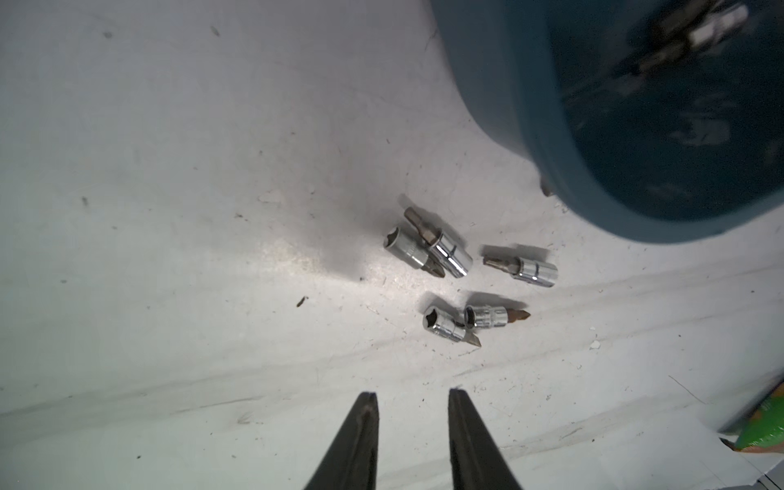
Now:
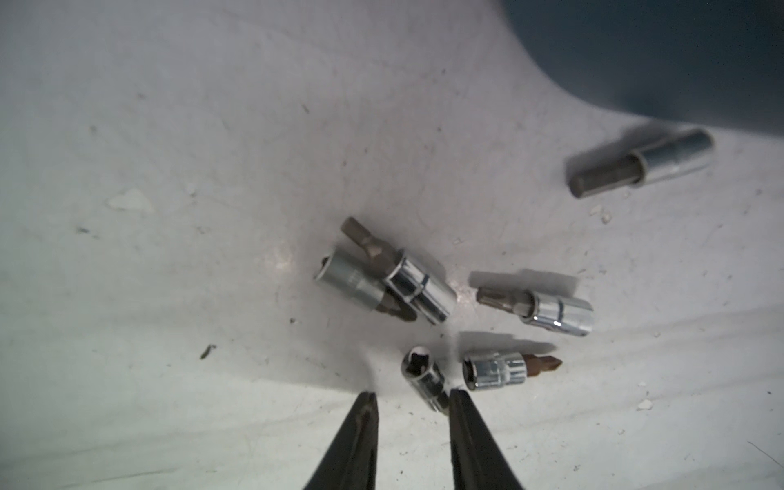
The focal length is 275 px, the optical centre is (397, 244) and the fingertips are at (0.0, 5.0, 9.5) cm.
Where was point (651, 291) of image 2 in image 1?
[595, 259]
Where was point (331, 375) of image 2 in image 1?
[382, 320]
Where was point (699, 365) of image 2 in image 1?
[630, 314]
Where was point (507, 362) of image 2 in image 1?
[496, 312]
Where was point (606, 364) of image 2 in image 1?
[567, 312]
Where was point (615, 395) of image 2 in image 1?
[574, 337]
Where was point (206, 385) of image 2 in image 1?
[296, 327]
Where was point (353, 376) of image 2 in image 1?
[397, 320]
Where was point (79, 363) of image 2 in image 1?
[214, 310]
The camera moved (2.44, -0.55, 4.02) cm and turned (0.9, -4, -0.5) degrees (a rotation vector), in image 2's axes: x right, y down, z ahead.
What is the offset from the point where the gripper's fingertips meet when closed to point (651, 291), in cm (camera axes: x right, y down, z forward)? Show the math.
Match in image 1: (595, 259)
Lens distortion: small
Without the rotation = (595, 259) rotated by (-0.9, 4, 0.5) degrees = (626, 266)
Disparity in x = 626 - 651 = -25 px
Pixels from centre = 626 - 397 = 229 px
Depth = (focal length * move right - pixels from centre * move ahead) / disparity = (275 * 2.44 - 229 * 4.02) / (-25) = (671 - 920.58) / (-25) = -249.58 / (-25) = 10.0 cm
Right of the camera = (x - centre x) * depth / focal length = (651 - 397) * 10.0 / 275 = 9.2 cm
Down from the camera = (y - centre y) * depth / focal length = (291 - 244) * 10.0 / 275 = 1.7 cm
From the fingertips = (right, down, depth) - fingertips = (9.2, 1.7, 10.0) - (0.0, 5.0, 9.5) = (9.2, -3.3, 0.5) cm
If I closed now, would that point be between the fingertips? no
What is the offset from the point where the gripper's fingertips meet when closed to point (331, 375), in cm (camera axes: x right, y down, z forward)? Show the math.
Match in image 1: (382, 320)
Lens distortion: small
Without the rotation = (382, 320) rotated by (-0.9, 4, 0.5) degrees = (401, 325)
Disparity in x = 401 - 331 = 70 px
Pixels from centre = 401 - 397 = 4 px
Depth = (focal length * move right - pixels from centre * move ahead) / disparity = (275 * 2.44 - 4 * 4.02) / 70 = (671 - 16.08) / 70 = 654.92 / 70 = 9.4 cm
Right of the camera ~ -2.3 cm
Down from the camera ~ 4.2 cm
From the fingertips = (right, down, depth) - fingertips = (-2.3, 4.2, 9.4) - (0.0, 5.0, 9.5) = (-2.3, -0.8, -0.1) cm
If I closed now, would that point be between the fingertips? maybe
